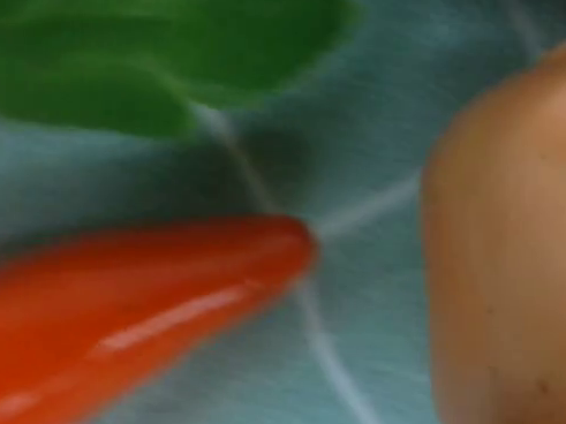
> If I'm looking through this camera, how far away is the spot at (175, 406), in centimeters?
16.4 centimeters
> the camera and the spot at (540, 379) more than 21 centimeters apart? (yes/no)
No
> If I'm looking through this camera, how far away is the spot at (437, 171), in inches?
4.5 inches
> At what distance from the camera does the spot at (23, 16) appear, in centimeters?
14.0 centimeters
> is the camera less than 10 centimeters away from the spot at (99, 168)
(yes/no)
No
